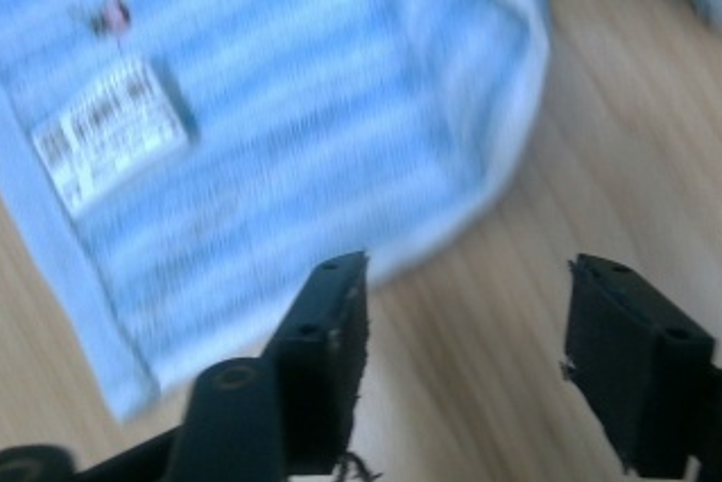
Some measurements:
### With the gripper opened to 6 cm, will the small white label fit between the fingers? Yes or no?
Yes.

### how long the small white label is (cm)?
4.1 cm.

